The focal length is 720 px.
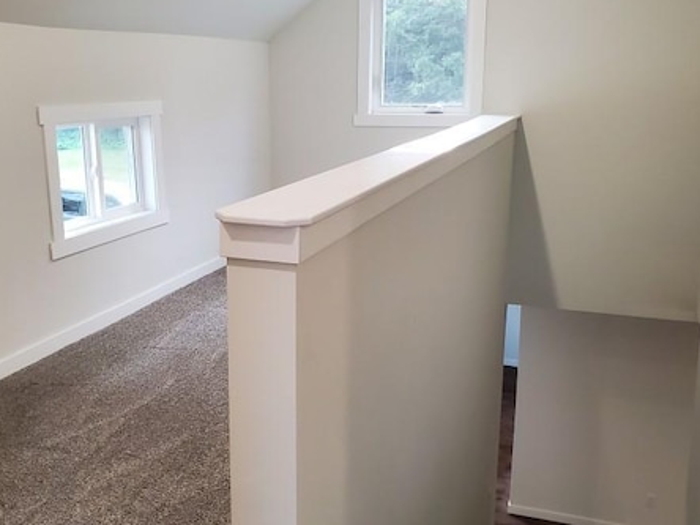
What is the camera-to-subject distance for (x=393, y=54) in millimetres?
4642

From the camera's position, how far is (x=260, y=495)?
131cm

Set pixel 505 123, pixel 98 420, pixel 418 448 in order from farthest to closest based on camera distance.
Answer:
pixel 505 123 > pixel 98 420 > pixel 418 448

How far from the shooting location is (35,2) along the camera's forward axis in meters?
2.71

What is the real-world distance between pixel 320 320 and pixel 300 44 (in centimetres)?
373

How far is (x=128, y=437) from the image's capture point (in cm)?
251

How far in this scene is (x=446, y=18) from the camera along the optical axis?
14.6 ft

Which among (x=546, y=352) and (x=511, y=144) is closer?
(x=511, y=144)

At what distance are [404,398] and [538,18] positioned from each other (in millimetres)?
2918

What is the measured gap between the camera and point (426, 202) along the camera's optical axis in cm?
204

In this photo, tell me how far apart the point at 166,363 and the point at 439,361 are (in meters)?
1.33

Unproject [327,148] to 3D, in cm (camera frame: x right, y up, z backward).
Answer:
(-16, 77, -483)

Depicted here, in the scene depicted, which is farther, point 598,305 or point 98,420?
point 598,305

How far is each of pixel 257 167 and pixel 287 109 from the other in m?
0.45

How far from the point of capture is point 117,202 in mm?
3717

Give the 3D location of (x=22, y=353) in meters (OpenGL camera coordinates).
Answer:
(-1.38, -0.39, -2.98)

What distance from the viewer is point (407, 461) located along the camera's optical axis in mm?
2068

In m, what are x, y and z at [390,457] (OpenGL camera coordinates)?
(0.10, -0.50, -1.90)

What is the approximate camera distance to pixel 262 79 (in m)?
4.80

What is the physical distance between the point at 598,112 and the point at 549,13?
63 centimetres

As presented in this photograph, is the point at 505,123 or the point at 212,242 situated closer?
the point at 505,123

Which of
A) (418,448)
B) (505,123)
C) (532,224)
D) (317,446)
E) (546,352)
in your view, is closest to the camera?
(317,446)

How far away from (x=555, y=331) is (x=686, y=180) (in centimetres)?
143
